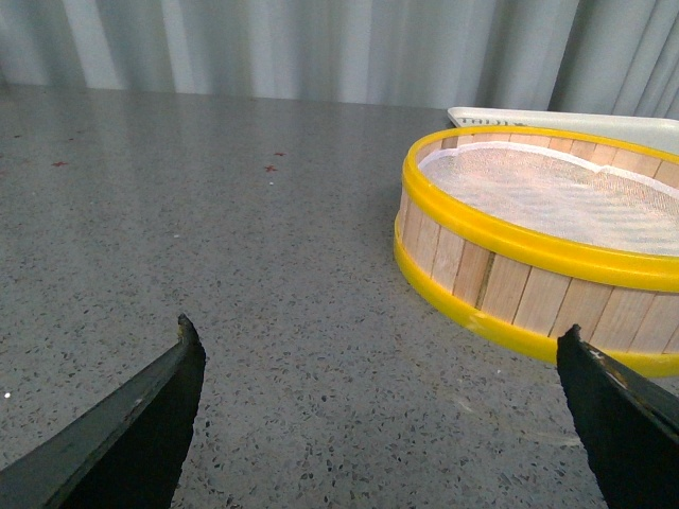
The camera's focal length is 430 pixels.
Prompt: How far off is pixel 168,423 from whoever took this picture?
Response: 0.081 meters.

Prompt: Camera-to-pixel 204,104 range?
Response: 0.678 meters.

Prompt: Range to pixel 452,152?
Response: 0.350 meters.

Prompt: Quick one: depth of pixel 44,109?
Response: 0.606 meters.

Prompt: Who is nearer to the camera, pixel 408,449 or pixel 261,119?
Response: Pixel 408,449.

Prompt: Depth reading at pixel 521,89?
Response: 0.689 meters.

